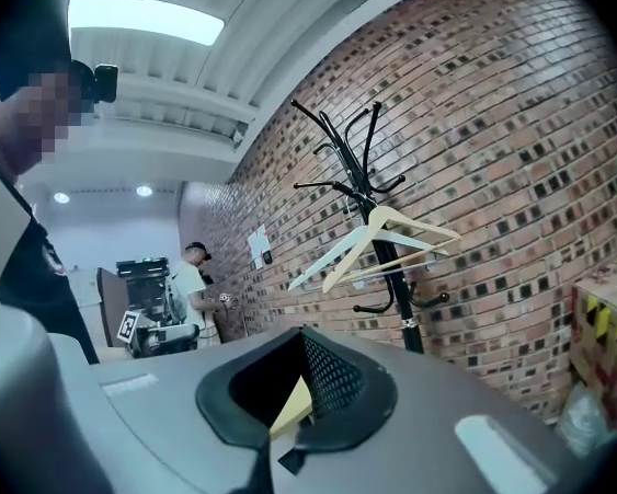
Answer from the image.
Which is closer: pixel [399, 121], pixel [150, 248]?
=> pixel [399, 121]
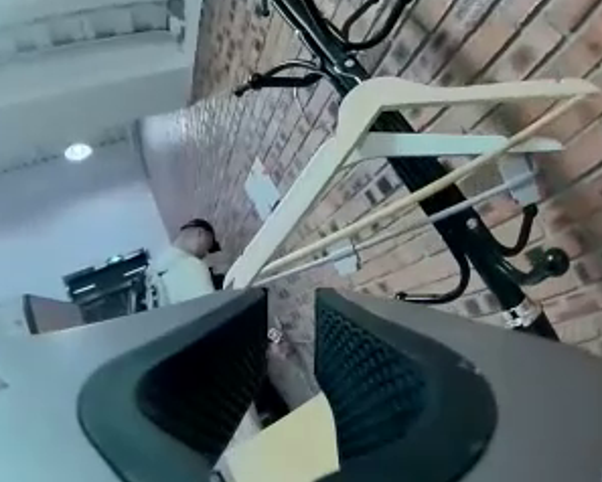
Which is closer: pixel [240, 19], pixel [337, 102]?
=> pixel [337, 102]
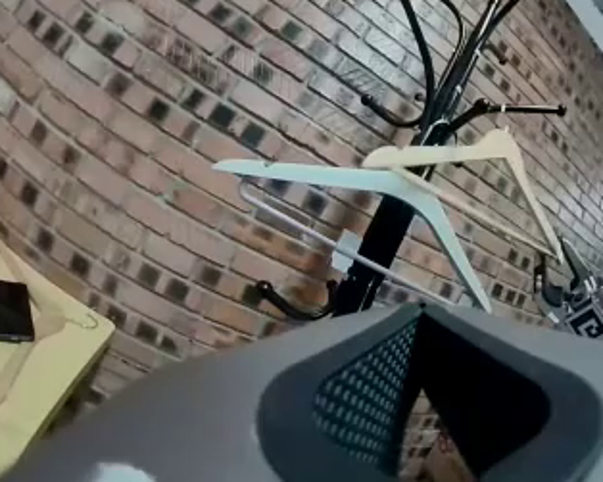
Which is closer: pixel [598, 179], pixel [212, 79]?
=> pixel [212, 79]
